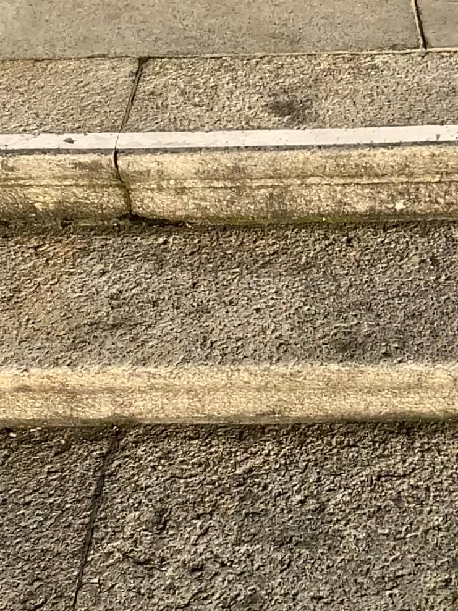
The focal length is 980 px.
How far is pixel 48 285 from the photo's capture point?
4.74 feet

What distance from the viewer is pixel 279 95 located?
5.15 ft

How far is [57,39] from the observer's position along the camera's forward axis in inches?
72.6

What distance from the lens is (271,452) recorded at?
132 centimetres

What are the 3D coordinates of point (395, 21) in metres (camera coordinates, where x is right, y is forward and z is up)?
(0.31, 1.81, 0.52)

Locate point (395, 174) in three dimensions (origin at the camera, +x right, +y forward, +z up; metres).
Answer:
(0.25, 1.45, 0.19)

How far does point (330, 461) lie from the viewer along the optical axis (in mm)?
1297

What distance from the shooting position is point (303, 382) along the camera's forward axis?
126 cm

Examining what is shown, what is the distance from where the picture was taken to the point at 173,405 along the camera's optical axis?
4.28 ft

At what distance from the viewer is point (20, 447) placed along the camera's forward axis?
1.37 metres

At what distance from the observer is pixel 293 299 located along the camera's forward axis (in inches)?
54.1

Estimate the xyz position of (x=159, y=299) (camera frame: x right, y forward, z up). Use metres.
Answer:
(-0.10, 1.40, 0.01)
